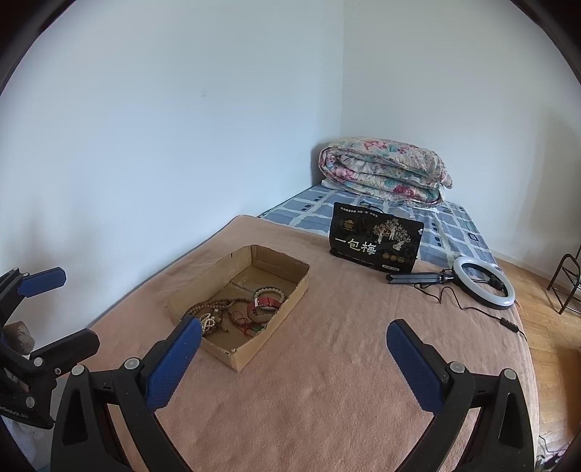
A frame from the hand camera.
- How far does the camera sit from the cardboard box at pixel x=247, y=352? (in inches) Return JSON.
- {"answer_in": 12.0}
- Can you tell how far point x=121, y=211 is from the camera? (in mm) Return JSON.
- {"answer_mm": 382}
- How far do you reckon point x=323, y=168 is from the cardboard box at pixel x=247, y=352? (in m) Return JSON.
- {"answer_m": 1.069}
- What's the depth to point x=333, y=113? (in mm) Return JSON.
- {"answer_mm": 1270}
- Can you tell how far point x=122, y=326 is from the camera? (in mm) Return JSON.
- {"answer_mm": 348}
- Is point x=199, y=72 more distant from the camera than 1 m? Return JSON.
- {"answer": false}
